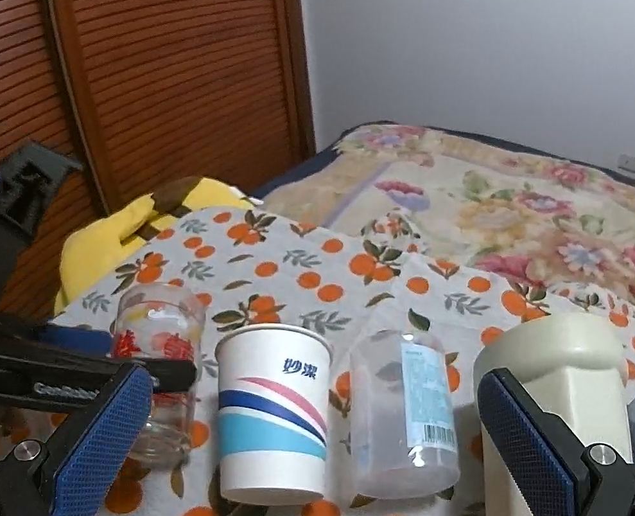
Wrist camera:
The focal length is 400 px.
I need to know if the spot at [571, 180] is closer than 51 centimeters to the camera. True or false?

False.

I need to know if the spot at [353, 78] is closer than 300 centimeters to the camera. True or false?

True.

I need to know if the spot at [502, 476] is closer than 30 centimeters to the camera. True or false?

True.

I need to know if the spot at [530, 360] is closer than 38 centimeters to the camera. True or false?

True.

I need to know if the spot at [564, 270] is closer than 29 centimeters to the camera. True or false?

False.

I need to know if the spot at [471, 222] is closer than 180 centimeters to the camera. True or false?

True.

